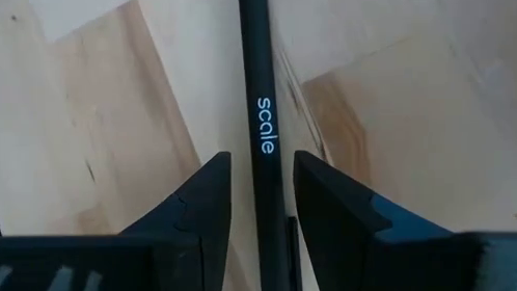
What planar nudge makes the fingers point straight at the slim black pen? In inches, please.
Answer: right: 0.1, then down: 0.8
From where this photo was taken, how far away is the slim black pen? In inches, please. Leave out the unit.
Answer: 4.4
